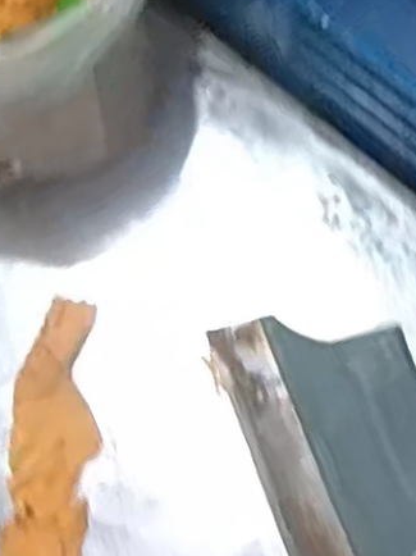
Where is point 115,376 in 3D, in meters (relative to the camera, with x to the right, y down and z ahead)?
(-0.063, 0.066, 0.577)

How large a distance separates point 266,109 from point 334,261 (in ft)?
0.43

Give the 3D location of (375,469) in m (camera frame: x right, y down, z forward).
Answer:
(0.108, 0.122, 0.547)

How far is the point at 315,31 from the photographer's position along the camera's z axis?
552 mm

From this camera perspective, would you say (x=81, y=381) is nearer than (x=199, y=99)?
Yes

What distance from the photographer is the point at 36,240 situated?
24.11 inches

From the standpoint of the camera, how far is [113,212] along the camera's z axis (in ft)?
2.04

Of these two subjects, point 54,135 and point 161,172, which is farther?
point 161,172

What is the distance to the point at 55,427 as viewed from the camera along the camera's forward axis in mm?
568

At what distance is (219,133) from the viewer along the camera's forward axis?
0.63 meters

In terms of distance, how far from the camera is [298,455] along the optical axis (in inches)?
21.83

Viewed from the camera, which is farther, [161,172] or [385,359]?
[161,172]

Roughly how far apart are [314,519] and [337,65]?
0.30 m

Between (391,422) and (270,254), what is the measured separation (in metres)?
0.14

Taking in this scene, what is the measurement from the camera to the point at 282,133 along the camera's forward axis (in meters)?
0.62

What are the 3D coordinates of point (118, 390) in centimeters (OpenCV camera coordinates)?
(-6.1, 7.5, 57.6)

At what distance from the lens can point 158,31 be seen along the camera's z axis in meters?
0.67

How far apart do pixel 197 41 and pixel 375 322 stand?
0.27 meters

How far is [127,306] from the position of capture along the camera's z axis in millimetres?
595

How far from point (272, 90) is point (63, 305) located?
230 mm

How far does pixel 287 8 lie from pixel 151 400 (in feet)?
0.93
